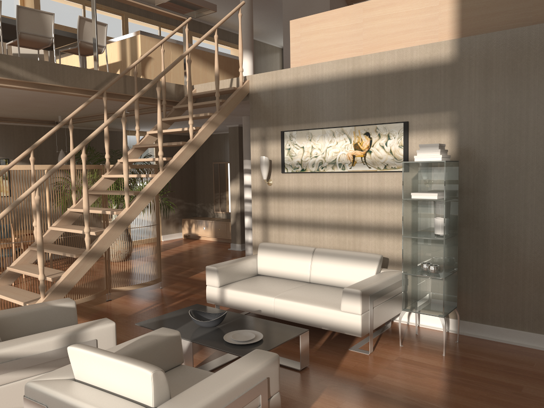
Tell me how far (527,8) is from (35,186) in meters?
4.38

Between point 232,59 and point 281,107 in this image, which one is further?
point 232,59

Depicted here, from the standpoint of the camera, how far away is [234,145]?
9.00 m

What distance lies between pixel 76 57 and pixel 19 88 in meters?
3.64

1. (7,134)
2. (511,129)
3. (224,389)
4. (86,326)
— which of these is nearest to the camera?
(224,389)

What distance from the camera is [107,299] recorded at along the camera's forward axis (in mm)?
5695

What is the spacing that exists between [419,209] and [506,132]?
0.97 meters

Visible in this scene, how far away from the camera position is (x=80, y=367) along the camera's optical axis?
2.22 metres

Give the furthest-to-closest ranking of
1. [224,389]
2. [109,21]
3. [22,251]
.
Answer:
[109,21] > [22,251] > [224,389]

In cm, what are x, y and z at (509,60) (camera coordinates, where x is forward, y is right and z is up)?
(400, 202, 122)

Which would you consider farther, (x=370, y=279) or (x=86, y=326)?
(x=370, y=279)

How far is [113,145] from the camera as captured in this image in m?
9.46

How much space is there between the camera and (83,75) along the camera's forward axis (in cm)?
517

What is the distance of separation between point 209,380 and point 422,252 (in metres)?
2.70

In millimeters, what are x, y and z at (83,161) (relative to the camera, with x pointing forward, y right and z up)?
(4081, -1631, 366)

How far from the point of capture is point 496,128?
410 cm

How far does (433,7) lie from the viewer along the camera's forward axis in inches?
179

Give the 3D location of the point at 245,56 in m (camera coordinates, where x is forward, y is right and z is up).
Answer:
(7.39, -0.42, 2.31)

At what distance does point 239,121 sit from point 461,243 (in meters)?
4.90

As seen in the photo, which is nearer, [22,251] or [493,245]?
[493,245]

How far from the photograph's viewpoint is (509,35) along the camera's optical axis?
13.1 feet

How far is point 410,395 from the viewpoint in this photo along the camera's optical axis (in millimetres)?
3214

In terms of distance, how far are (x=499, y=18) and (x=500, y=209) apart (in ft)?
5.58
